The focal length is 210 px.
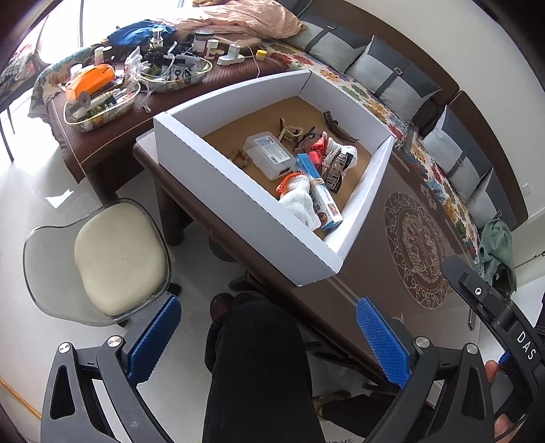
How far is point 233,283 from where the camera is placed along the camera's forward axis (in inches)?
30.03

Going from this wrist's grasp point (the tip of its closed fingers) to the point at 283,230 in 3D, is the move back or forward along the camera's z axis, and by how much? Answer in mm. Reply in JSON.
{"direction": "forward", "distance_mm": 105}

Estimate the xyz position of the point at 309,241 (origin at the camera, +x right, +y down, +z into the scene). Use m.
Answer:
(0.048, 0.005, 0.232)

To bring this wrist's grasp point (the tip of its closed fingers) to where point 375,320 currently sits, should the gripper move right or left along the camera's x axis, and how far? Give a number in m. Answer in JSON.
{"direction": "right", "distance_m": 0.053}

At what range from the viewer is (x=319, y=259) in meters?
0.23

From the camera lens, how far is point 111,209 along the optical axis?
1.674 feet

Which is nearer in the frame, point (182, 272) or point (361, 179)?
point (361, 179)

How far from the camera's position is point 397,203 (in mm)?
504

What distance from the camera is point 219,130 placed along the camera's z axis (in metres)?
0.39

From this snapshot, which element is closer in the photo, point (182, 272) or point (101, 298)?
point (101, 298)

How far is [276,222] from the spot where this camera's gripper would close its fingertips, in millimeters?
115

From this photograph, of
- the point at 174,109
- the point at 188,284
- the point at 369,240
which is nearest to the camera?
the point at 174,109

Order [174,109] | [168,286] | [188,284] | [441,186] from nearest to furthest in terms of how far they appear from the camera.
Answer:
[174,109]
[168,286]
[188,284]
[441,186]

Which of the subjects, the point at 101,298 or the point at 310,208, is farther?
the point at 101,298

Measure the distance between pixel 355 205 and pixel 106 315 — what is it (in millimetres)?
660

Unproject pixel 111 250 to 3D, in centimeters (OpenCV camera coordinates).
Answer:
(-43.7, 3.8, 47.5)

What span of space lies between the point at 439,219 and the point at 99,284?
1.14 metres

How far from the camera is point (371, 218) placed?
0.44m

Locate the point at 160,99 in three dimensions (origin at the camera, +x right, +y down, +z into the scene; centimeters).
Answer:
(-31.5, -40.7, 46.3)

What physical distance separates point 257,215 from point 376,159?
1.210 feet

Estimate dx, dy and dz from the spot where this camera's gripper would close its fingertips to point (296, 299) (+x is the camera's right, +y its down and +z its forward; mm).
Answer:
(47, 63, 187)

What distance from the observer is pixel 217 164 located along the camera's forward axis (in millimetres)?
231

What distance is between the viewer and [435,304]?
42.9cm

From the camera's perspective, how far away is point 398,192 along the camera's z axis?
0.53 meters

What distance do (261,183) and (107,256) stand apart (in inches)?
18.56

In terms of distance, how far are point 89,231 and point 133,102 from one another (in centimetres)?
39.4

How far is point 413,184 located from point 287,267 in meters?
0.62
